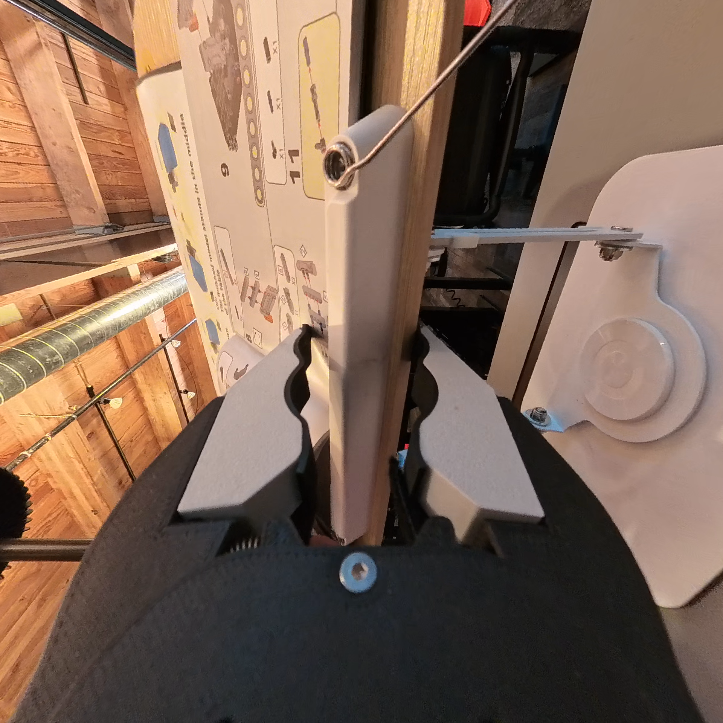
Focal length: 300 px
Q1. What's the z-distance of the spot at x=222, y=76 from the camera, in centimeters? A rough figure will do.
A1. 13 cm.

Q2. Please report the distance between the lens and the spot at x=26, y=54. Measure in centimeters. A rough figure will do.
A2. 222 cm.

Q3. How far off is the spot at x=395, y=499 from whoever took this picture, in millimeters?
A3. 132 mm.

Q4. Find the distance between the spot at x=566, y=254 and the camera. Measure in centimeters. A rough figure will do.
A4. 25 cm.

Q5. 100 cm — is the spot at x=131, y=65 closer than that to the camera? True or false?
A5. False.

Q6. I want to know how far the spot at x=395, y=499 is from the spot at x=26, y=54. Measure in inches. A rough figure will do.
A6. 156 in.

